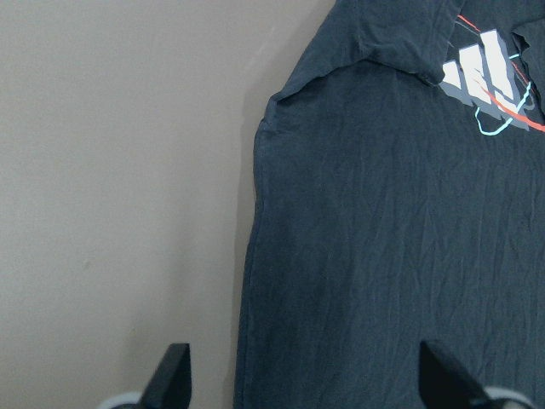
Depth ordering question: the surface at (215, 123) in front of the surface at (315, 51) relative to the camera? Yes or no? Yes.
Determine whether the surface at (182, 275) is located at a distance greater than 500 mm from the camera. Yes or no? No.
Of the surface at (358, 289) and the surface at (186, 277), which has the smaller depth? surface at (186, 277)
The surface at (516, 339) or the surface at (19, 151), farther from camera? surface at (516, 339)
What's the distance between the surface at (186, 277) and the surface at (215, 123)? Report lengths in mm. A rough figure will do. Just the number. 108
